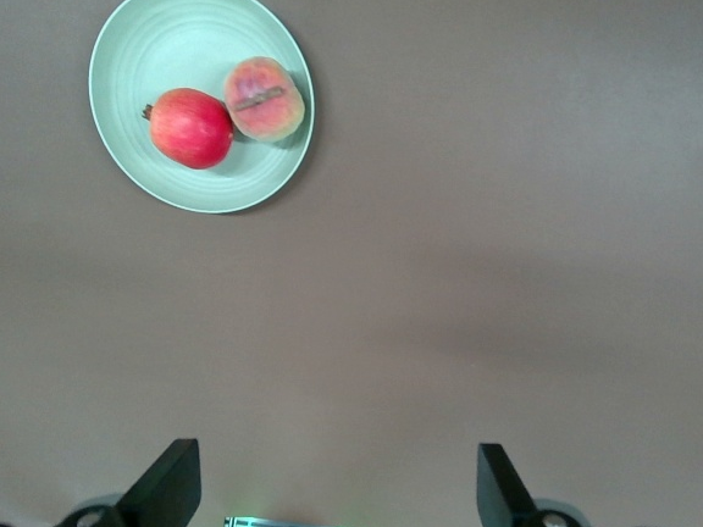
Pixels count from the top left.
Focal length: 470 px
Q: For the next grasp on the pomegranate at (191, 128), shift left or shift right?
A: Left.
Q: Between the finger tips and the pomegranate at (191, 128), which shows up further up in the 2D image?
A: The pomegranate at (191, 128).
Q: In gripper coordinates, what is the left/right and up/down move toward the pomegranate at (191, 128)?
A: Left: 6.2 inches / up: 6.6 inches.
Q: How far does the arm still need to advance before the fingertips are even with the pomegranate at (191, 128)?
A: 11.7 inches.
